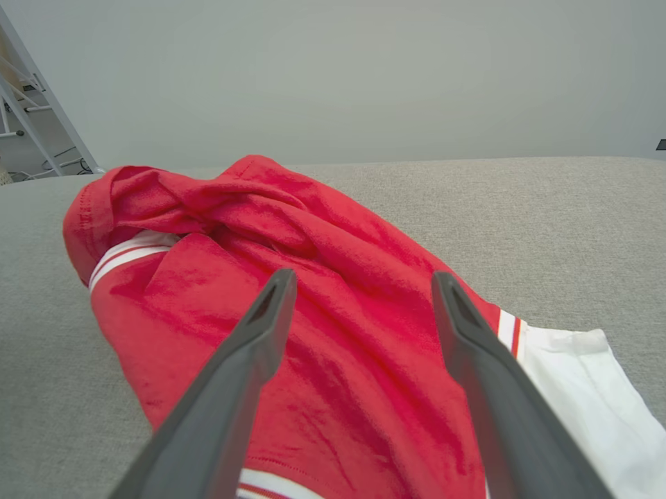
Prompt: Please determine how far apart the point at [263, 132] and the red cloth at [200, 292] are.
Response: 0.50 m

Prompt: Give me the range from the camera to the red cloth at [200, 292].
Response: 0.23 m

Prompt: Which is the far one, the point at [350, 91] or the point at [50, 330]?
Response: the point at [350, 91]

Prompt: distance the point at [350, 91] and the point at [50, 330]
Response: 0.52 m

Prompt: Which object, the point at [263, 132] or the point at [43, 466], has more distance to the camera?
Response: the point at [263, 132]

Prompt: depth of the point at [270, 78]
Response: 0.59 m

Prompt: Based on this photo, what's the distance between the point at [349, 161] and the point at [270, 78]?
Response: 0.20 m

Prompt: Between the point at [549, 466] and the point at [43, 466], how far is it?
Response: 0.27 m

